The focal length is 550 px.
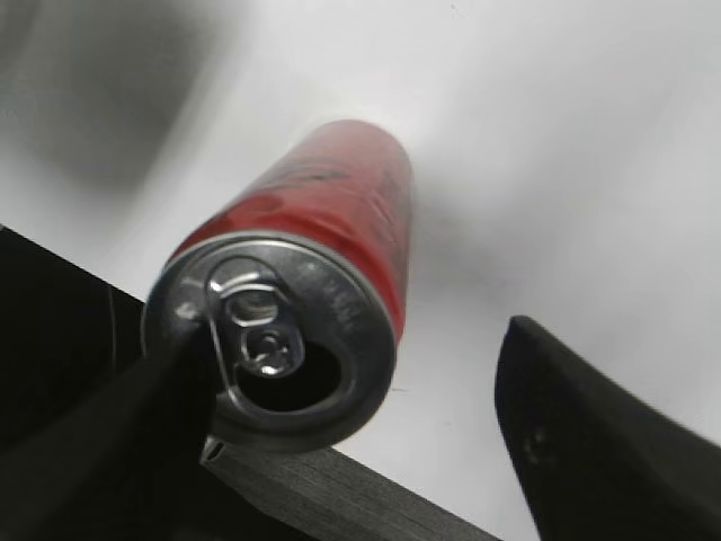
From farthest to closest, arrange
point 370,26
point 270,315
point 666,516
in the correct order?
point 370,26 > point 270,315 > point 666,516

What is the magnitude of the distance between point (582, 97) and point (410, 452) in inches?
7.58

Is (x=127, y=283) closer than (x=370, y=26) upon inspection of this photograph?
No

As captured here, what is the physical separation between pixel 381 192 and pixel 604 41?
0.12m

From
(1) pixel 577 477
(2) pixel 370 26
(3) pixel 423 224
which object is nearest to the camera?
(1) pixel 577 477

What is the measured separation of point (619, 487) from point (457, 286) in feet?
0.60

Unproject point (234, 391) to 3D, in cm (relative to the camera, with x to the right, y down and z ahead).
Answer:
(-2.8, 3.1, 12.2)

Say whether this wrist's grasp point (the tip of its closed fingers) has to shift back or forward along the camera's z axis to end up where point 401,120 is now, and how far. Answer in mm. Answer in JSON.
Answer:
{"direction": "forward", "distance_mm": 108}

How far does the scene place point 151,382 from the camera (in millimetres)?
91

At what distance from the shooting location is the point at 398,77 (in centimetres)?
22.3

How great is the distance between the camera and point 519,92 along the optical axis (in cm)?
22.3

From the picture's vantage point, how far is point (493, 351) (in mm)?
267

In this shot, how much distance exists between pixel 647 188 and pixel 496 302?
0.08 meters

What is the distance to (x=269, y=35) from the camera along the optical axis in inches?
8.70

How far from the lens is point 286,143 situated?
9.32 inches

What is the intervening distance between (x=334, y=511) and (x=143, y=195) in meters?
1.21

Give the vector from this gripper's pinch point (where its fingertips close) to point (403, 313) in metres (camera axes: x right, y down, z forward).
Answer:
(0.011, -0.011, 0.005)

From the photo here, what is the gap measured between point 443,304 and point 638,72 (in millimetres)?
125

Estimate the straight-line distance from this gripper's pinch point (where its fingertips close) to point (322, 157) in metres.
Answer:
0.07

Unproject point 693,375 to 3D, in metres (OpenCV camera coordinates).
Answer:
(0.158, 0.060, 0.266)

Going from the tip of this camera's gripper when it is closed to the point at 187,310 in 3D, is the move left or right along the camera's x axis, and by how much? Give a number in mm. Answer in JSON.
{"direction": "left", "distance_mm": 35}

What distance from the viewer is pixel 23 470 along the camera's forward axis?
0.07 meters

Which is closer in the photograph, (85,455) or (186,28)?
(85,455)

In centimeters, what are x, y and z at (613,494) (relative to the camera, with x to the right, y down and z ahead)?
(3.4, 3.3, 7.6)

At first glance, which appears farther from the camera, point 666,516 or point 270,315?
point 270,315

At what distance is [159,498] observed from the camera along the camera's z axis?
9.1 cm

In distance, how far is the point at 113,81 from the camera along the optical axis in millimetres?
233
